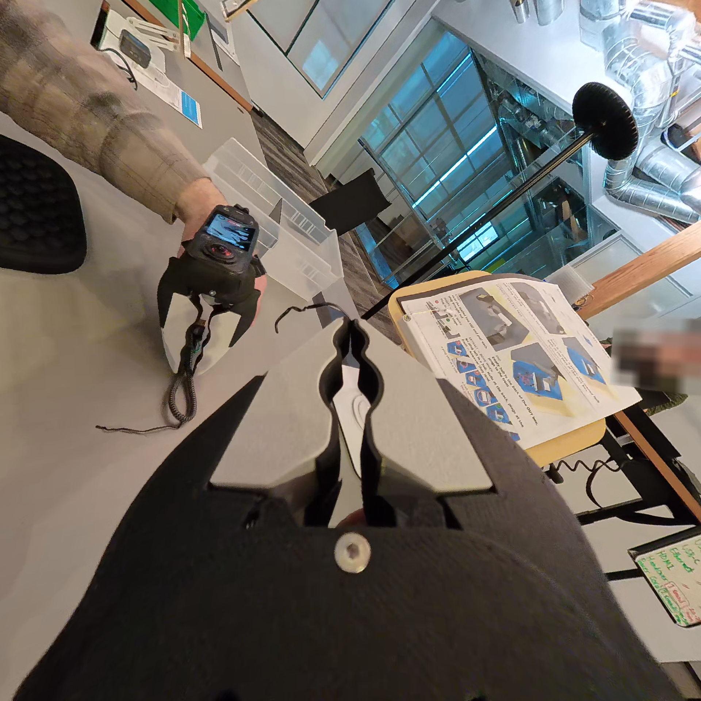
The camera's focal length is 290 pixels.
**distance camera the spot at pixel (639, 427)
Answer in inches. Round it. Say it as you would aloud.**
forty-seven inches

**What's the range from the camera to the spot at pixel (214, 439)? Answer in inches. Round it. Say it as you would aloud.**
three inches

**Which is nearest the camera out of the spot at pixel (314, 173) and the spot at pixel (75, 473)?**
the spot at pixel (75, 473)

